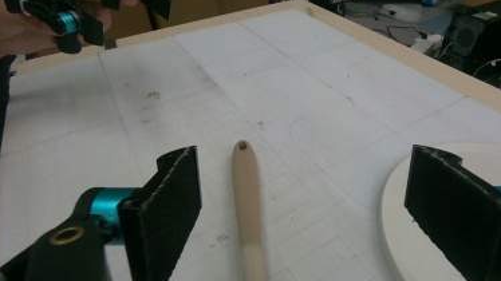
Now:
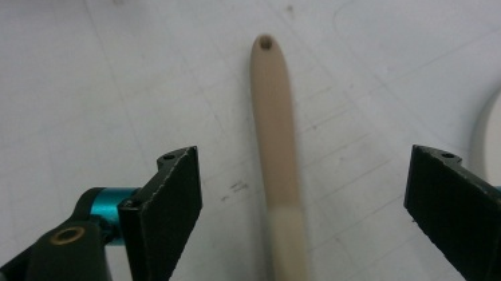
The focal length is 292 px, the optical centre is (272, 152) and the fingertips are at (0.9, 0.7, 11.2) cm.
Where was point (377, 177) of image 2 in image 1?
[315, 228]
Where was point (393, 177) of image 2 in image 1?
[326, 228]
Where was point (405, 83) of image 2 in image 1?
[335, 168]
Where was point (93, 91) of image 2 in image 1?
[124, 179]
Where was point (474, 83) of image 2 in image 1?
[381, 166]
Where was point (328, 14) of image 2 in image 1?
[286, 126]
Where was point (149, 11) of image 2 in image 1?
[165, 127]
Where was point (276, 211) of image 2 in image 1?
[246, 247]
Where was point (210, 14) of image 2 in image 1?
[207, 128]
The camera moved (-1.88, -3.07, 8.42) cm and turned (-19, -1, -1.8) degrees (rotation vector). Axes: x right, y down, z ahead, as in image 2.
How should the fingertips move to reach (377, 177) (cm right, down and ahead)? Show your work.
In image 1: (315, 228)
Lens distortion: small
With the camera's turn undone = (315, 228) rotated by (19, 1, 1.8) degrees = (318, 131)
Disparity in x = 318 - 377 = -59 px
Pixels from centre = 318 - 272 = 46 px
Depth = (focal length · move right - pixels from centre · move ahead) / disparity = (292 · (-1.88) - 46 · 8.42) / (-59) = (-548.96 - 387.32) / (-59) = -936.28 / (-59) = 15.9 cm
Right of the camera = (x - centre x) · depth / focal length = (377 - 272) · 15.9 / 292 = 5.7 cm
Down from the camera = (y - centre y) · depth / focal length = (177 - 152) · 15.9 / 292 = 1.4 cm
From the fingertips = (right, down, depth) - fingertips = (5.7, 1.4, 15.9) - (0.9, 0.7, 11.2) = (4.8, 0.7, 4.7) cm
If I closed now, would that point be between the fingertips? no
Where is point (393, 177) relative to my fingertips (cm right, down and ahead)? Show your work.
In image 1: (326, 228)
Lens distortion: small
With the camera's turn undone = (326, 228) rotated by (19, 1, 1.8) degrees = (329, 131)
Disparity in x = 329 - 393 = -64 px
Pixels from centre = 329 - 272 = 57 px
Depth = (focal length · move right - pixels from centre · move ahead) / disparity = (292 · (-1.88) - 57 · 8.42) / (-64) = (-548.96 - 479.94) / (-64) = -1028.9 / (-64) = 16.1 cm
Right of the camera = (x - centre x) · depth / focal length = (393 - 272) · 16.1 / 292 = 6.7 cm
Down from the camera = (y - centre y) · depth / focal length = (177 - 152) · 16.1 / 292 = 1.4 cm
From the fingertips = (right, down, depth) - fingertips = (6.7, 1.4, 16.1) - (0.9, 0.7, 11.2) = (5.8, 0.7, 4.9) cm
If I closed now, would that point be between the fingertips? no
